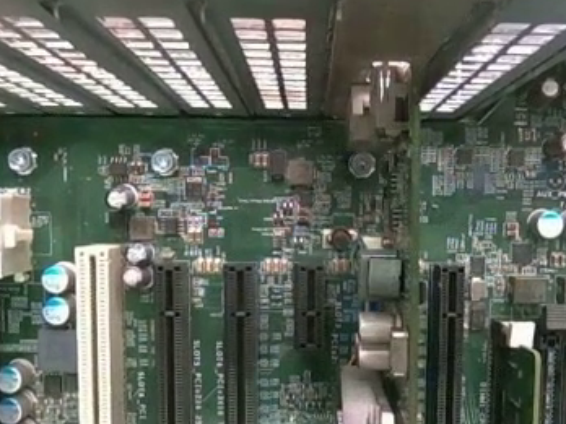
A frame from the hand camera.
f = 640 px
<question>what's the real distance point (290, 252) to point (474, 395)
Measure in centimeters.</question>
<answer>7.2 centimeters</answer>
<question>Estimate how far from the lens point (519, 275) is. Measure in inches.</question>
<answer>7.4 inches</answer>
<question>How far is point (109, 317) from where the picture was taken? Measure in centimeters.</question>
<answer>18.3 centimeters</answer>
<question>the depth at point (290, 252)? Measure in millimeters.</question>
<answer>193 millimeters</answer>
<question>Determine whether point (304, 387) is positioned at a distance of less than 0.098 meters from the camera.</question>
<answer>no</answer>
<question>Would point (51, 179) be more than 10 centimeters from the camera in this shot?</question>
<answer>yes</answer>
